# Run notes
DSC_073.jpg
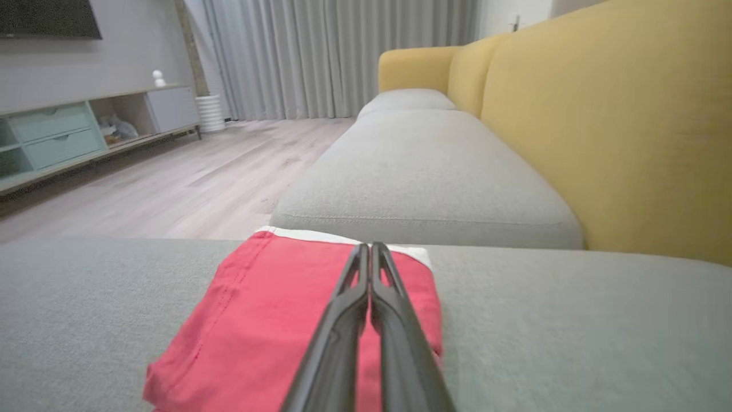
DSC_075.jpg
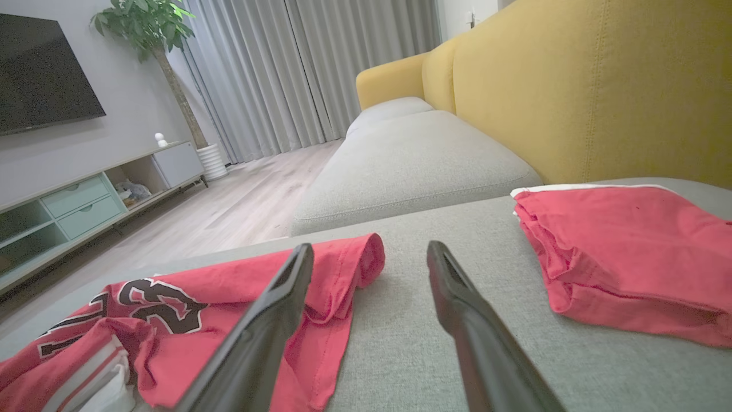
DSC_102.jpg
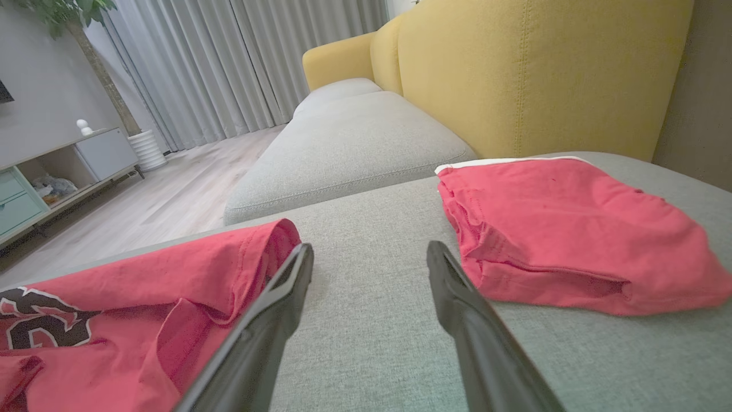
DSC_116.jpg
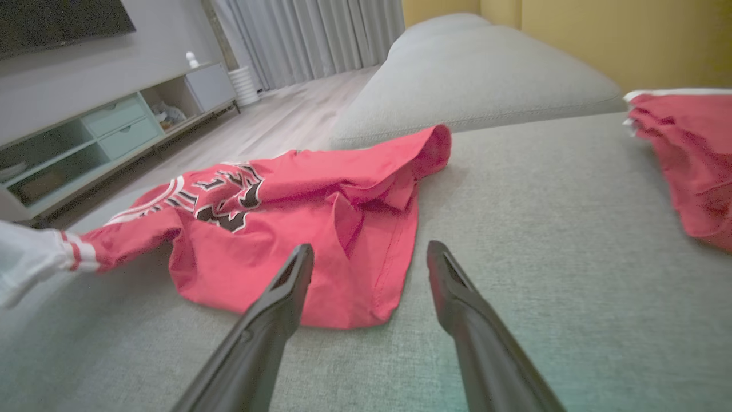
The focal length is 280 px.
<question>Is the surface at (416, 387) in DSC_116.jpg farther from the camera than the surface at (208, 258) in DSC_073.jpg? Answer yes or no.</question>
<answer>no</answer>
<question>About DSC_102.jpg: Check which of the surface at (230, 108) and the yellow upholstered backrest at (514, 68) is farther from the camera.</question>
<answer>surface at (230, 108)</answer>
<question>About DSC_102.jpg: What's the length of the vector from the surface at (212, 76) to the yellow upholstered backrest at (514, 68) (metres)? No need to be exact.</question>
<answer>3.6</answer>
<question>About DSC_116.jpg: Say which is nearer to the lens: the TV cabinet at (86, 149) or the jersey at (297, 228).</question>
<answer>jersey</answer>
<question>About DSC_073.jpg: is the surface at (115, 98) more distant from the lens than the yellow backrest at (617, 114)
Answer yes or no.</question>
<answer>yes</answer>
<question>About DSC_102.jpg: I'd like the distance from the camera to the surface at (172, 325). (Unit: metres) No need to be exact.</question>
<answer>0.2</answer>
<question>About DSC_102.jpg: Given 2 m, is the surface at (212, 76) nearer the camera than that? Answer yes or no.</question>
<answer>no</answer>
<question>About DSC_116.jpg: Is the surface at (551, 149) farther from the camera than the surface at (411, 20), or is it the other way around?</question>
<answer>surface at (411, 20)</answer>
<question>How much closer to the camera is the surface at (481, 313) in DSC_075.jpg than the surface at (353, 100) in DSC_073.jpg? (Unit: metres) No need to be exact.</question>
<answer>3.2</answer>
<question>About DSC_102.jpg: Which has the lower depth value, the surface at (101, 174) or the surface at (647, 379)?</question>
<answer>surface at (647, 379)</answer>
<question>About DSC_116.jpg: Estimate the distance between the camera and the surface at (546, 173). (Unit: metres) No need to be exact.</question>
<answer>0.2</answer>
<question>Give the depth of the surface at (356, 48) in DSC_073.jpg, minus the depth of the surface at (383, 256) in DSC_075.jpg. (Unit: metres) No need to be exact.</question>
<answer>2.8</answer>
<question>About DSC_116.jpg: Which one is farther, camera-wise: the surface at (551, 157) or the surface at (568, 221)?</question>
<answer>surface at (551, 157)</answer>
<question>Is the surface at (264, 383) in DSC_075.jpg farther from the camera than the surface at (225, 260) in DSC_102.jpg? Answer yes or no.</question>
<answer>no</answer>
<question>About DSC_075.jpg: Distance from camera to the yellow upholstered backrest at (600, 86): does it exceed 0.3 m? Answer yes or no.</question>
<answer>yes</answer>
